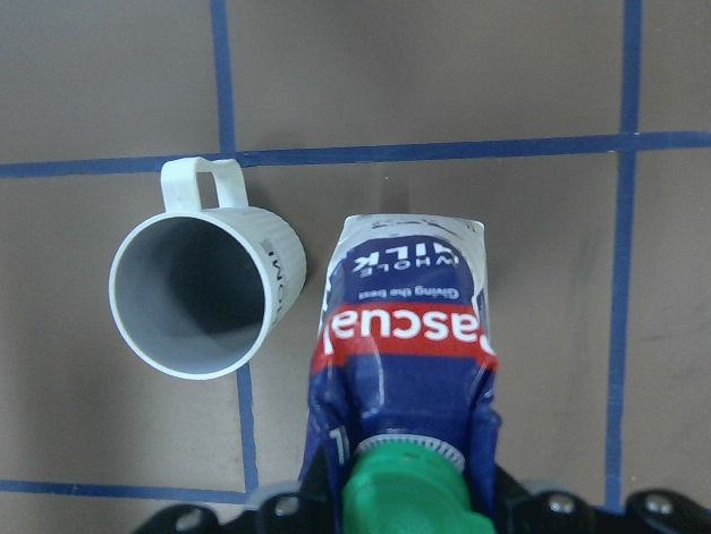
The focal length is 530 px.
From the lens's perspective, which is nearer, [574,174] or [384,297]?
[384,297]

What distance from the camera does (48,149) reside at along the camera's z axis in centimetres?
35.4

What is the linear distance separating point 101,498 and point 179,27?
34.1cm

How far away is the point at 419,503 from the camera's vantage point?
0.378 ft

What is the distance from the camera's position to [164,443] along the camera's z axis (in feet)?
1.253

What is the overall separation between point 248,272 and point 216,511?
0.182 meters

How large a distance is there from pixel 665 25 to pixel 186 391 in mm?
378

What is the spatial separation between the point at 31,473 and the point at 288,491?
38.0 cm

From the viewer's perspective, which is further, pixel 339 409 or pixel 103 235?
pixel 103 235

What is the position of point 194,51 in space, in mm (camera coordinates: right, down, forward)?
(-101, -135, 331)

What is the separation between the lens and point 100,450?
390mm

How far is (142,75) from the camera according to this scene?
1.108ft

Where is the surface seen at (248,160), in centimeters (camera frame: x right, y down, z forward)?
(-6.8, -6.8, 33.8)

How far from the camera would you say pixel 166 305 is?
0.304 metres

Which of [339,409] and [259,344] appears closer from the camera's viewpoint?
[339,409]

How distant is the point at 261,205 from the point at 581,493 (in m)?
0.283

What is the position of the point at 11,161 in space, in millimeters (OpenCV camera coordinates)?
(-235, -72, 359)

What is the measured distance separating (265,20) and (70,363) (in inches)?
10.77

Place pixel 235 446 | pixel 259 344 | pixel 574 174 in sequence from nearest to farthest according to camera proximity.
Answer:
pixel 259 344 → pixel 574 174 → pixel 235 446

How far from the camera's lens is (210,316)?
337 mm

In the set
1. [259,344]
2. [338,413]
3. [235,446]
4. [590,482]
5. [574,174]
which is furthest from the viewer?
[235,446]

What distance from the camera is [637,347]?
32.7cm

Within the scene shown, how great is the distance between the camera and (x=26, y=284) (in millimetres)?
374
